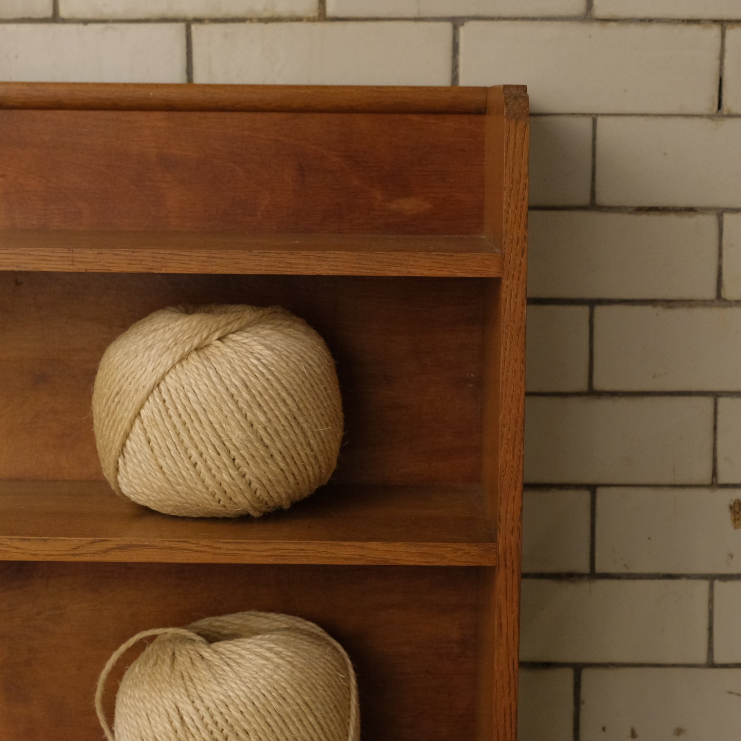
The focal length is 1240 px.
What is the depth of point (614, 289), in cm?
106.1
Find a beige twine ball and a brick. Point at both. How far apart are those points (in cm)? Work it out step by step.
Beige twine ball: at (217, 409), depth ≈ 91.1 cm
Brick: at (596, 65), depth ≈ 103.7 cm
Gap in the image plane ≈ 41.5 cm
Depth gap = 103.7 − 91.1 = 12.6 cm
Total distance = √(gap in the image plane² + depth gap²) = √(41.5² + 12.6²) = 43.4 cm
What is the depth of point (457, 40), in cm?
103.5
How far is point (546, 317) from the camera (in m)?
1.065
